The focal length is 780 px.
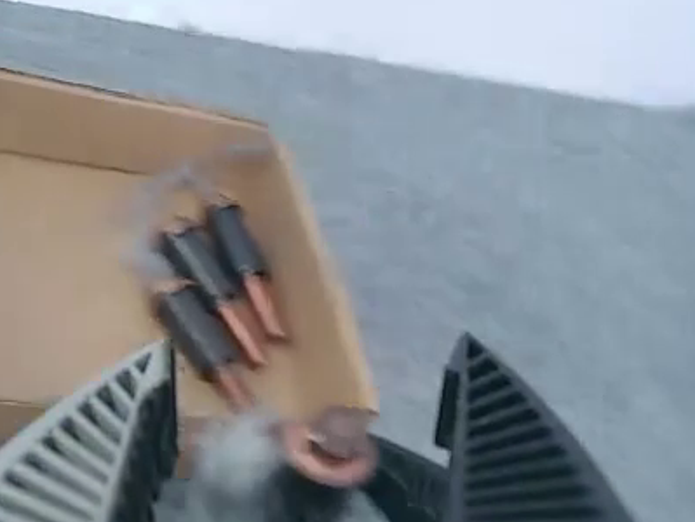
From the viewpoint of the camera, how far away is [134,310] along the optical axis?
327 millimetres

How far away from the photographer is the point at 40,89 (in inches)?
13.10

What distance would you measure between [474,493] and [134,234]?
287 millimetres

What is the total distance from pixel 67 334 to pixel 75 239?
2.05 inches

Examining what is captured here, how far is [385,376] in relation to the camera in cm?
37.0

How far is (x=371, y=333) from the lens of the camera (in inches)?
15.17

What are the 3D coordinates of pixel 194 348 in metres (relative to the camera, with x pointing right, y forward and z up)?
(-0.062, 0.312, -0.036)

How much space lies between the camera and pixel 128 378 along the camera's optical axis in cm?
11.7

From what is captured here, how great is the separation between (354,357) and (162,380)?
0.196m

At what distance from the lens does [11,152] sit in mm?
354

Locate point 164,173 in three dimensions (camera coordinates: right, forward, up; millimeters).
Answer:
(-91, 385, 44)

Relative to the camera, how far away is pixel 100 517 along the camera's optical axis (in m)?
0.086

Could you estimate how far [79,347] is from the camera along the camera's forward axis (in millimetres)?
304

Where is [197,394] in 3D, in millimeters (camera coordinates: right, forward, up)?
(-59, 307, -53)

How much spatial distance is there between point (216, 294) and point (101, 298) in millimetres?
49

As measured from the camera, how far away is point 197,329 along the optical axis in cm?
31.5
